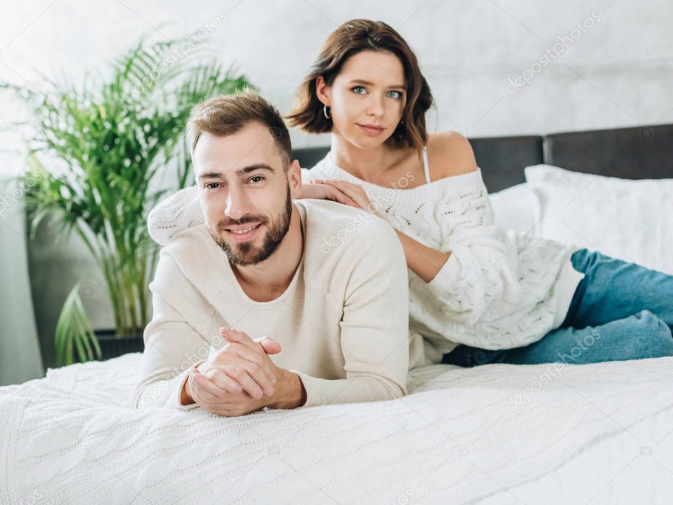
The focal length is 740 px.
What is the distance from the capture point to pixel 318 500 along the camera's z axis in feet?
3.33

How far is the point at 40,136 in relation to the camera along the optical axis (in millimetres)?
2830

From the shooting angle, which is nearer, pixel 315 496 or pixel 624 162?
pixel 315 496

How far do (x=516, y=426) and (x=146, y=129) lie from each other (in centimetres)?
197

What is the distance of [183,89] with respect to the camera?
2.73m

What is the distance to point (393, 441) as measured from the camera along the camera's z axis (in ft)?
3.55

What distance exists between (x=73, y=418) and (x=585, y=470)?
76cm

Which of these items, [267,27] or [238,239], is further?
[267,27]

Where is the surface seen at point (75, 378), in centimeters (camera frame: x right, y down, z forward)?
(-58, 28, 164)

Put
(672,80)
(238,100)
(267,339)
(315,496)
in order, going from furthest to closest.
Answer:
(672,80), (238,100), (267,339), (315,496)

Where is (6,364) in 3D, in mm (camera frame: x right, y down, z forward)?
(-1248, 421, 2788)

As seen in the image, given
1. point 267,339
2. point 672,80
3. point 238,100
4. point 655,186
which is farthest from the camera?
point 672,80

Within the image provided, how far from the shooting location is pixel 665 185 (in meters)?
2.27

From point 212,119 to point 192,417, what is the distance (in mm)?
557

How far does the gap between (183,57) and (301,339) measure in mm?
1744

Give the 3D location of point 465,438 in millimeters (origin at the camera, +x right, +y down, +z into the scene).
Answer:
(188, 271, 1084)

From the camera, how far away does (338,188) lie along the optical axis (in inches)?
64.6

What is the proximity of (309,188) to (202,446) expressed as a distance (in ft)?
2.31

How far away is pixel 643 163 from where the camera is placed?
261 cm

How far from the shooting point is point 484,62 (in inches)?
111

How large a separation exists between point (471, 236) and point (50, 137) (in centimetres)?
185

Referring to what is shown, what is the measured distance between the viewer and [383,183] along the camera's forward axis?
184 cm

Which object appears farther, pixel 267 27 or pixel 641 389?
pixel 267 27
